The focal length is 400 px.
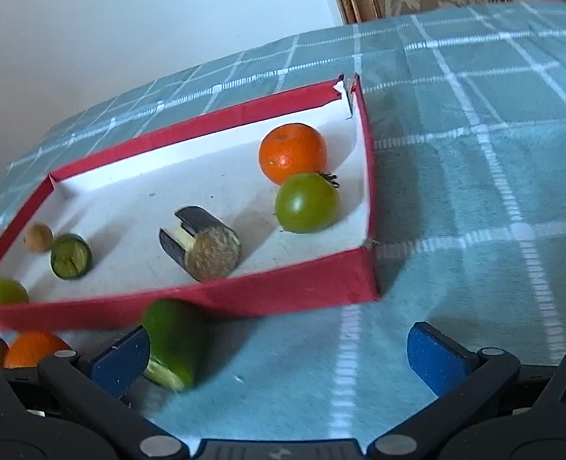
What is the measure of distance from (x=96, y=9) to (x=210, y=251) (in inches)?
32.11

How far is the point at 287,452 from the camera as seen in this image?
55mm

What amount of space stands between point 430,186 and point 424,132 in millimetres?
63

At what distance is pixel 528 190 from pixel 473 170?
0.123ft

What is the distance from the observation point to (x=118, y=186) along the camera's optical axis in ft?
1.142

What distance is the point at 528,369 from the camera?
80 mm

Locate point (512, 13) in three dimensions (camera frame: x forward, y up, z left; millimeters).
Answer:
(419, 293, -311)

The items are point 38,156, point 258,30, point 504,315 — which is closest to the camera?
point 504,315

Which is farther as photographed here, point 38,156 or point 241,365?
point 38,156

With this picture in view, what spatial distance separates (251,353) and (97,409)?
114 millimetres

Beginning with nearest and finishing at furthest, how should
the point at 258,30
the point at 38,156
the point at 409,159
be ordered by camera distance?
the point at 409,159 → the point at 38,156 → the point at 258,30

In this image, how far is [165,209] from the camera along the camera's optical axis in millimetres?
290

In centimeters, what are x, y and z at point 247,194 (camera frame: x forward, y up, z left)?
(27.1, 2.4, 2.4)

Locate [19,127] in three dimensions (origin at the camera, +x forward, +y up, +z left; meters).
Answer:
(0.863, 0.269, 0.692)

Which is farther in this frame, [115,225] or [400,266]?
[115,225]

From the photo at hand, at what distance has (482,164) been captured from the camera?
22.0 cm

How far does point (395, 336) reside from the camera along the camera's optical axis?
15.7cm

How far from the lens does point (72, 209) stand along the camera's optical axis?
1.162 ft

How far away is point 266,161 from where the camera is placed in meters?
0.247

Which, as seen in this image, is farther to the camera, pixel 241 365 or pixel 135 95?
pixel 135 95

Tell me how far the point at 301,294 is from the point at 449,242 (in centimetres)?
7.9

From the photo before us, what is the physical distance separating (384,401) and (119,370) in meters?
0.094

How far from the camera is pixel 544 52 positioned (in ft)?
1.023
